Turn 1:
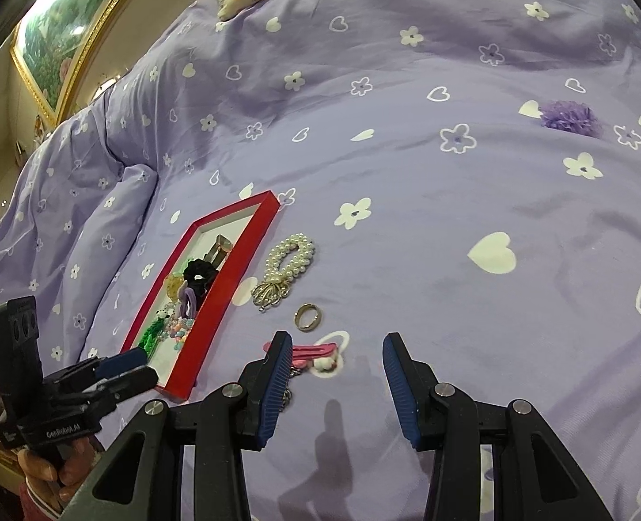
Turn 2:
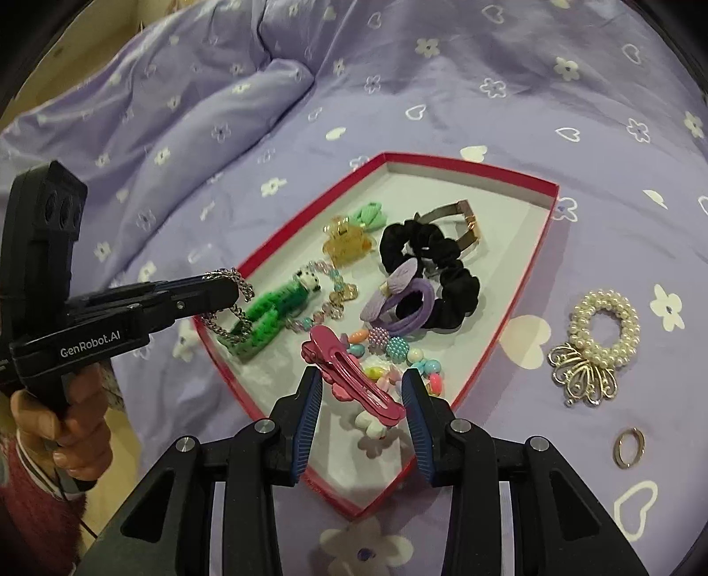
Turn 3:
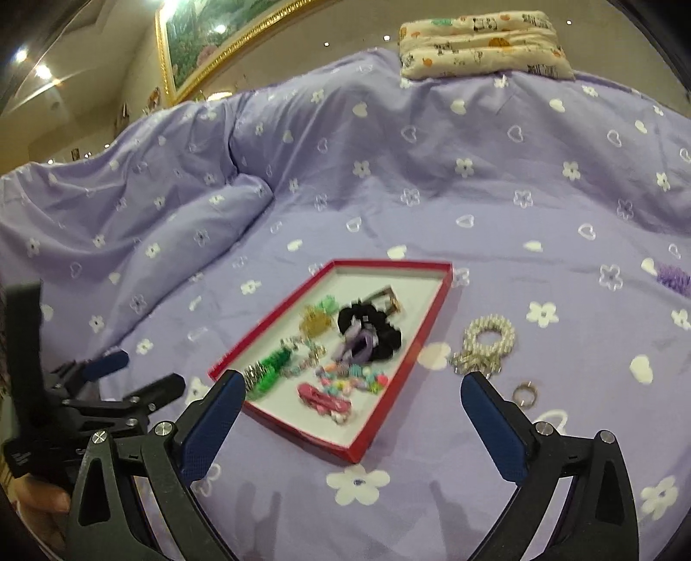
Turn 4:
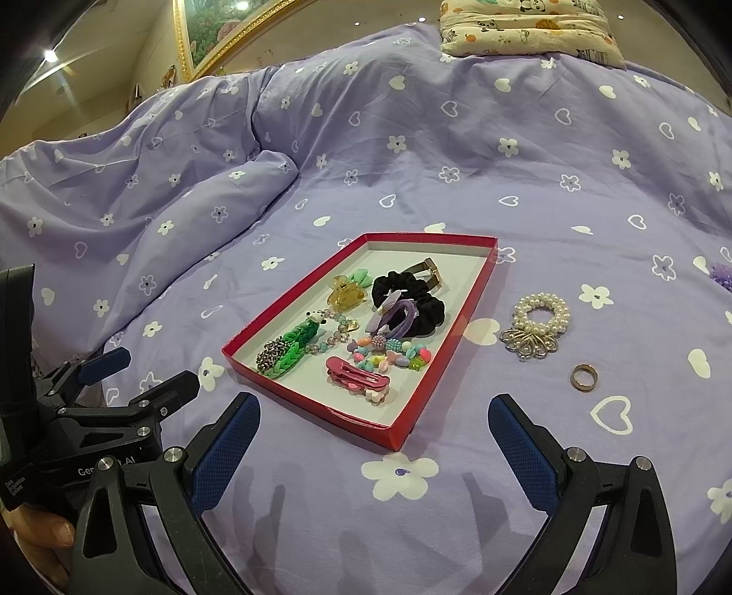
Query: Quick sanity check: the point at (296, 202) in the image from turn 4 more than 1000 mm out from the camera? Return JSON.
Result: {"result": false}
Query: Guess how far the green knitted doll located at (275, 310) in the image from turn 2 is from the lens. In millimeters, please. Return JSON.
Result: {"result_mm": 201}
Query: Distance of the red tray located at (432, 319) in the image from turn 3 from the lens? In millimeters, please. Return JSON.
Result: {"result_mm": 289}
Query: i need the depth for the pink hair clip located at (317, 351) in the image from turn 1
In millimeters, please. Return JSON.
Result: {"result_mm": 183}
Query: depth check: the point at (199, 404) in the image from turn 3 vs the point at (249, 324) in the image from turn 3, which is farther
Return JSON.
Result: {"result": "point at (249, 324) in the image from turn 3"}
